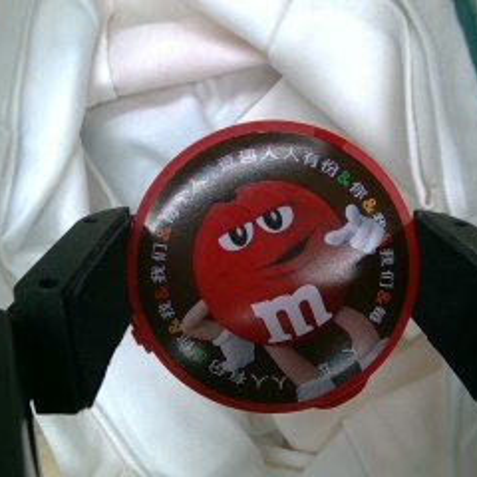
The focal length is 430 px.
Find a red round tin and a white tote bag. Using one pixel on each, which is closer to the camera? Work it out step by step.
Red round tin: pixel (273, 249), depth ≈ 8.7 cm
White tote bag: pixel (106, 80), depth ≈ 23.3 cm
Depths: 8.7 < 23.3
Answer: red round tin
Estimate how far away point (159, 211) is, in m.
0.09
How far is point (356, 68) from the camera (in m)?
0.21
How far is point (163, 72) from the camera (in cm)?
23.7
